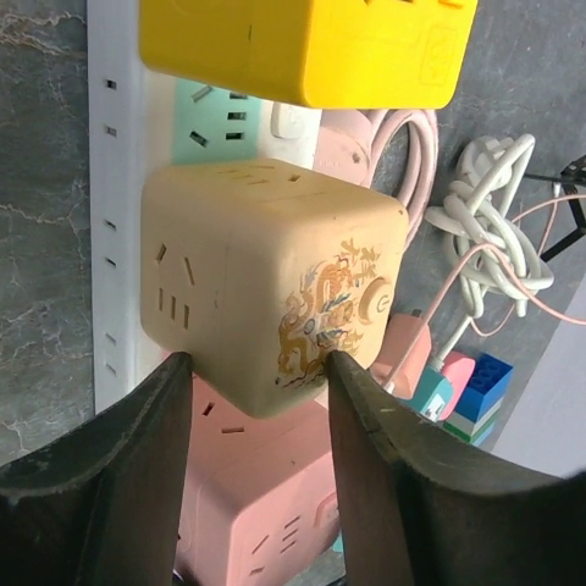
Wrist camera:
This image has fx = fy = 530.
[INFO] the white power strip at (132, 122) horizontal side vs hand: Left.
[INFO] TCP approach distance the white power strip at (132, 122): 4 centimeters.
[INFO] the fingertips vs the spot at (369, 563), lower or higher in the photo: Higher.
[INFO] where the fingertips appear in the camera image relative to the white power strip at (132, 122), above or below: Below.
